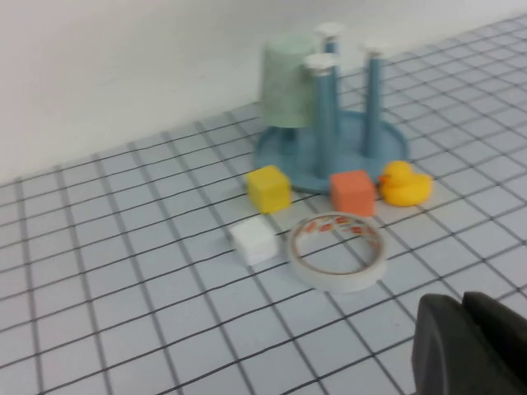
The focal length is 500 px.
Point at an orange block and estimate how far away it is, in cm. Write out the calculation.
Position in the image: (352, 187)
Edges: (331, 193), (375, 193)
Apparent size = 375 - 331 = 44 px
True size: about 4.1 cm
Depth = focal length * true size / apparent size = 500 * 4.1 / 44 = 46.6 cm
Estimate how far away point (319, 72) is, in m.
0.443
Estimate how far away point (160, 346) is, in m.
0.373
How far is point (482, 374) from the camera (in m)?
0.077
